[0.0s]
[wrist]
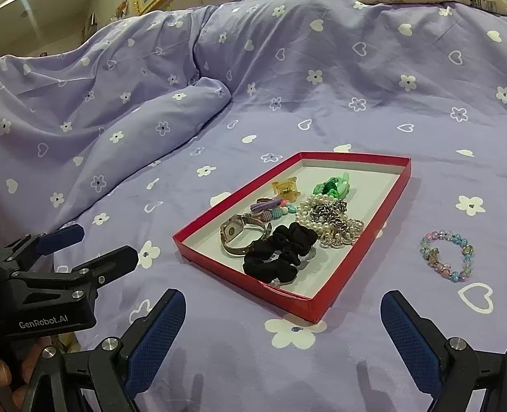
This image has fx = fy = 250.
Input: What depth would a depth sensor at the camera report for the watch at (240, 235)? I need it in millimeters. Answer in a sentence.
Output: From the viewpoint of this photo, the watch at (240, 235) is 311 mm away.
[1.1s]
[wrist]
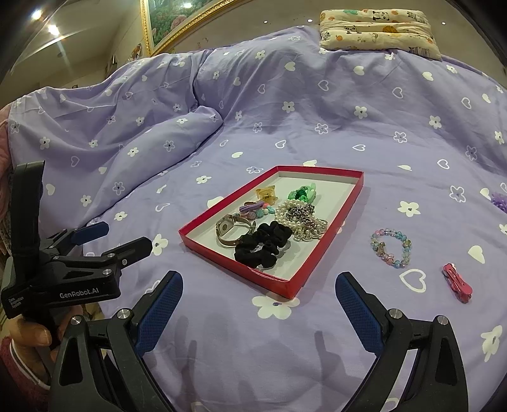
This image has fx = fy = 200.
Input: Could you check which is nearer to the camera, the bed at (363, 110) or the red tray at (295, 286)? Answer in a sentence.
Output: Of the bed at (363, 110) and the red tray at (295, 286), nearest the camera position is the red tray.
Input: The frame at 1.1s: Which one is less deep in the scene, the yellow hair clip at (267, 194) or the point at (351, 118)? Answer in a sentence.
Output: Between the yellow hair clip at (267, 194) and the point at (351, 118), the one more in the foreground is the yellow hair clip at (267, 194).
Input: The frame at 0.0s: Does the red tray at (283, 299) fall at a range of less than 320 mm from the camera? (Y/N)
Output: Y.
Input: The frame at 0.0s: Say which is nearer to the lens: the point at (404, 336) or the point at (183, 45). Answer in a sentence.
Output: Between the point at (404, 336) and the point at (183, 45), the one closer to the camera is the point at (404, 336).
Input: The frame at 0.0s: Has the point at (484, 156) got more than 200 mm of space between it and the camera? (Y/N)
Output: Y.
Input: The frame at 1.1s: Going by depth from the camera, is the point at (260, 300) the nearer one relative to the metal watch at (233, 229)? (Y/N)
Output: Y.
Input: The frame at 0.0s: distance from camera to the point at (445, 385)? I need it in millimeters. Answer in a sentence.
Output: Along the camera's viewing axis, the point at (445, 385) is 41 mm out.
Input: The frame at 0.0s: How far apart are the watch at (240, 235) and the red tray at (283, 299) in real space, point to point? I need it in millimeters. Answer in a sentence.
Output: The 3D distance between the watch at (240, 235) and the red tray at (283, 299) comes to 146 mm.
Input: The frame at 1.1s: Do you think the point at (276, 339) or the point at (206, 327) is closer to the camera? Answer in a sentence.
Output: Comparing the point at (276, 339) with the point at (206, 327), the nearer to the camera is the point at (276, 339).
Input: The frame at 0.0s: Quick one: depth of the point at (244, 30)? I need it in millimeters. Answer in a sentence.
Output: From the look of it, the point at (244, 30) is 660 mm from the camera.
